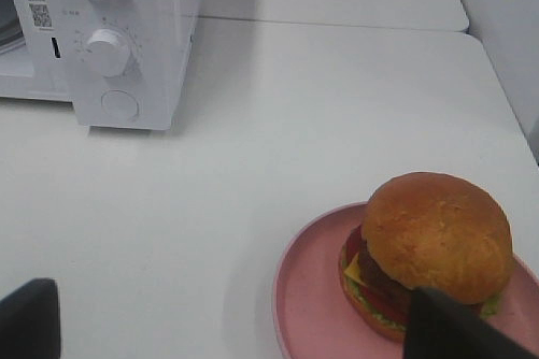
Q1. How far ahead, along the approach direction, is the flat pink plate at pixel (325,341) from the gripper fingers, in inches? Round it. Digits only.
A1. 9

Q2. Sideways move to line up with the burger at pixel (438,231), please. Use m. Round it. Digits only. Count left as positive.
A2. -0.13

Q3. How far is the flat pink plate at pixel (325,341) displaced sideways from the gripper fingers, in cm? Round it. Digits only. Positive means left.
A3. -7

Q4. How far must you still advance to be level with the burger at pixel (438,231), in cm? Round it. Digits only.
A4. 20

